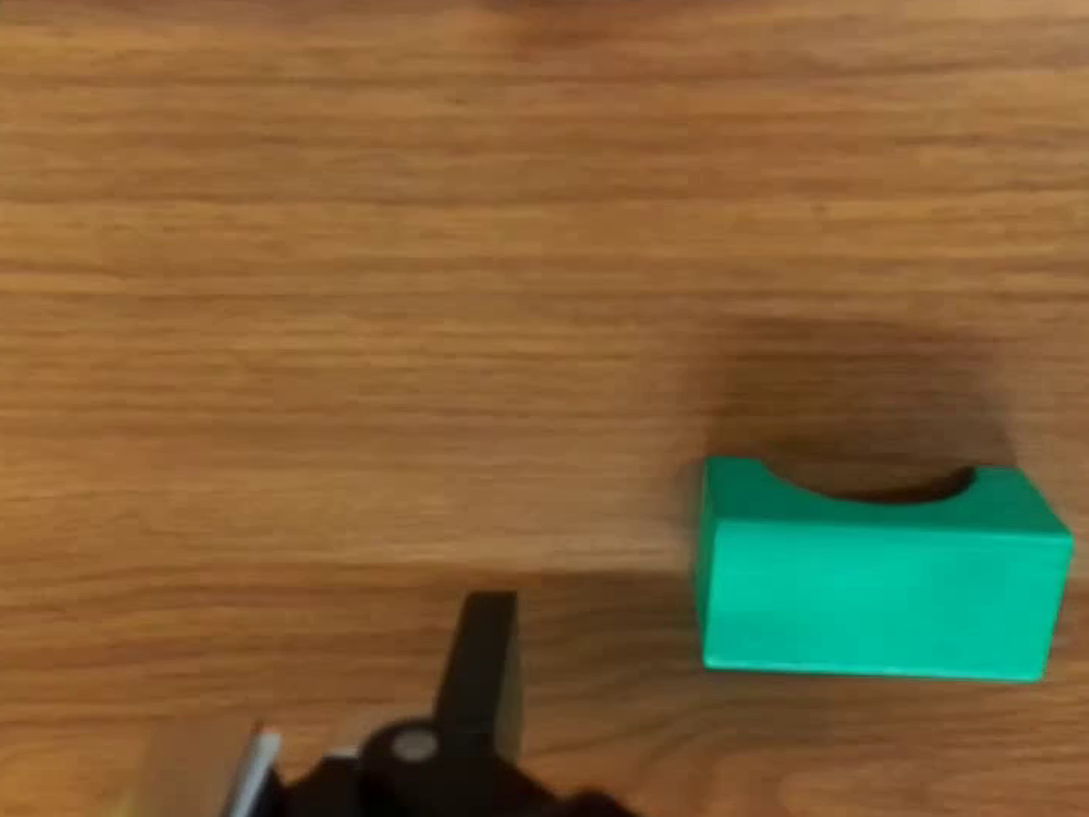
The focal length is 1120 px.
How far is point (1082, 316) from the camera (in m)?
0.197
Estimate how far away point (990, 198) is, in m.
0.189
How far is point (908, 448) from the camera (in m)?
0.208
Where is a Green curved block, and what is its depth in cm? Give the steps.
Location: (853, 587)
Edges: (879, 673), (886, 504)
Apparent size = √((886 - 879)² + (673 - 504)²) = 169 px
Actual size ≈ 2.9 cm
Depth = focal length × actual size / apparent size = 1120 × 2.9 / 169 = 19.2 cm
